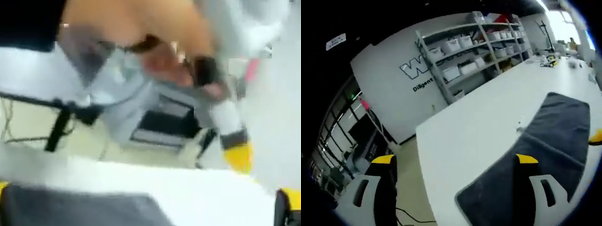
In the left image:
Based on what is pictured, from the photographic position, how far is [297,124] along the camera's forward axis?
86.78 inches

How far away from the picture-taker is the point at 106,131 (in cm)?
239.8

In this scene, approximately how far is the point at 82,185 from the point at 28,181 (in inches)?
3.80

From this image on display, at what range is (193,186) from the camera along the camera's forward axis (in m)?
0.579

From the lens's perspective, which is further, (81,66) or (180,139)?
(180,139)

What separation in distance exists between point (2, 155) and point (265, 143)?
2.641 meters

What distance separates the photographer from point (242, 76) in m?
2.515

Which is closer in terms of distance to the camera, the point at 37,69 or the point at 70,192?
the point at 37,69

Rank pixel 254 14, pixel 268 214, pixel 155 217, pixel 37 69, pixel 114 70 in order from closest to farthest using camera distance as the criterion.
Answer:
pixel 254 14, pixel 37 69, pixel 155 217, pixel 268 214, pixel 114 70

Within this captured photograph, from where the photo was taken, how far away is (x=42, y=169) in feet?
1.110

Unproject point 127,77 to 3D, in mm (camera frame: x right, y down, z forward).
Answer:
(-233, -358, 2290)

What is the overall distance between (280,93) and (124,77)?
179.4cm

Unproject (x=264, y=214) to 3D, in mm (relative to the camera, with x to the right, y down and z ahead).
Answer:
(367, 337, 628)

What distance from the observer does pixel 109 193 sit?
38.4cm

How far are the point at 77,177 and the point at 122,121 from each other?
1.917 metres

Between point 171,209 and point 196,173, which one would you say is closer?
point 171,209

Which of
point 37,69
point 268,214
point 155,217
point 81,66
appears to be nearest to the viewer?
point 37,69

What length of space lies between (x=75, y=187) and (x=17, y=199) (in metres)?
0.107

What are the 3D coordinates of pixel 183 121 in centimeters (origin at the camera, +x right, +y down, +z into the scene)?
(36.2, 9.8, 251.4)

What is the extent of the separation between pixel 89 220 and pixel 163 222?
0.481ft

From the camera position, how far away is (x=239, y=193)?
0.693 meters

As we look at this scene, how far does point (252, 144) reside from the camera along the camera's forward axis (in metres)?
2.506

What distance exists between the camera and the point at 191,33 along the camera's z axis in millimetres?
182
